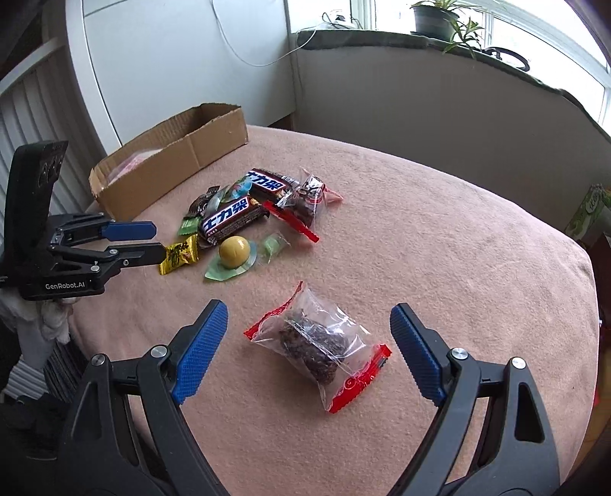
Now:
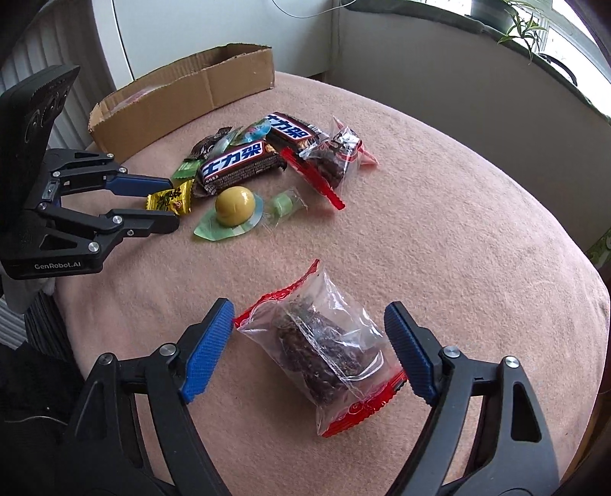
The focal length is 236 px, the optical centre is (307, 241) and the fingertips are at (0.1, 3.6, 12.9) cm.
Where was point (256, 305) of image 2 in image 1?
[261, 321]
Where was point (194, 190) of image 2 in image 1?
[199, 242]
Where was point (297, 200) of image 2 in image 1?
[282, 240]
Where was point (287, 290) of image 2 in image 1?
[282, 306]
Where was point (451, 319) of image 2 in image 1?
[419, 309]
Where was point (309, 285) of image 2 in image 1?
[298, 300]
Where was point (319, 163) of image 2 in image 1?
[293, 209]
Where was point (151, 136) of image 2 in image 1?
[149, 198]
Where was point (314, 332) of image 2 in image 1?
[305, 328]
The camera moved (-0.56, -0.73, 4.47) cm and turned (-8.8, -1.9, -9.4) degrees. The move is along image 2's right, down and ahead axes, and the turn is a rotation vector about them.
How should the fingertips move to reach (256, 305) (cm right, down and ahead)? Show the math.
Same point in image 1: (261, 321)
Lens distortion: too large to triangulate
Depth ≈ 11.4 cm
Right of the camera ≈ -2.6 cm
Down from the camera ≈ 3.2 cm
From the fingertips = (right, down, depth) - fingertips = (-2.6, 3.2, 11.4) - (0.1, 3.6, 12.9) = (-2.7, -0.4, -1.5) cm
Between the fingers? maybe
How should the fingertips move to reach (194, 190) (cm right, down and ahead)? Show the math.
Same point in image 1: (199, 242)
Lens distortion: too large to triangulate
Depth ≈ 16.1 cm
Right of the camera ≈ -8.5 cm
Down from the camera ≈ -3.9 cm
From the fingertips = (right, down, depth) - fingertips = (-8.5, -3.9, 16.1) - (0.1, 3.6, 12.9) = (-8.6, -7.5, 3.2) cm
Between the fingers? no
